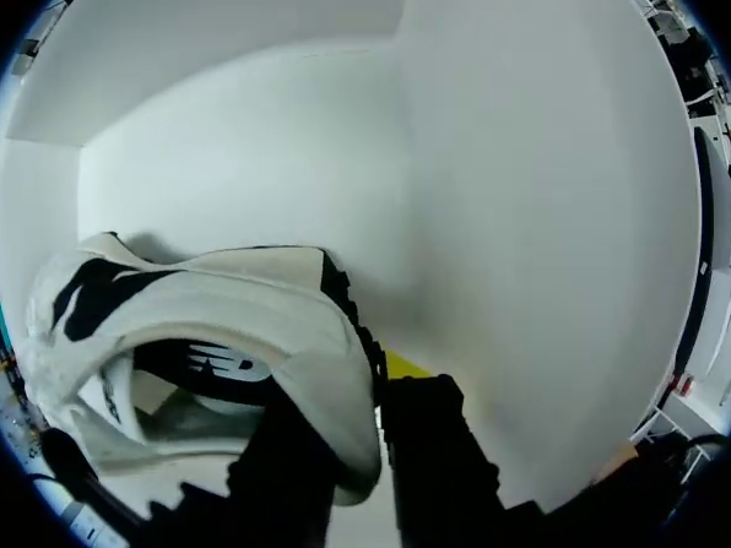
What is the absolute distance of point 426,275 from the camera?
14.8 centimetres

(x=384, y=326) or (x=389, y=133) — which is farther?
(x=384, y=326)

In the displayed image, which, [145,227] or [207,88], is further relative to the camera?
[145,227]

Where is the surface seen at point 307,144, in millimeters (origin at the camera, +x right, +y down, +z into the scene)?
(-35, -77, 137)

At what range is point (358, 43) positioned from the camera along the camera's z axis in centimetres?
12.0

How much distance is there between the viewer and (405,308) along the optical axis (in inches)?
6.26

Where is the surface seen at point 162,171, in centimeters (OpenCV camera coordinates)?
(-15.6, -7.6, 14.0)

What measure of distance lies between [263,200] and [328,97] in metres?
0.08

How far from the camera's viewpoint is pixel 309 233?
14.9 cm

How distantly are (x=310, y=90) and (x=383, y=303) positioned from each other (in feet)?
0.47

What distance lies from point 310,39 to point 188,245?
0.554 feet

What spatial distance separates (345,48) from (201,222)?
154 mm

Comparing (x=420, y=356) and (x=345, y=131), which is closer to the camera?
(x=345, y=131)

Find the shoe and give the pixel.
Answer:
[233,315]

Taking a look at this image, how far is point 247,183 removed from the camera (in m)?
0.14

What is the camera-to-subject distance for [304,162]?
140mm

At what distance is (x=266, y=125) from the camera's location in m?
0.14

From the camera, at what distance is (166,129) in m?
0.13
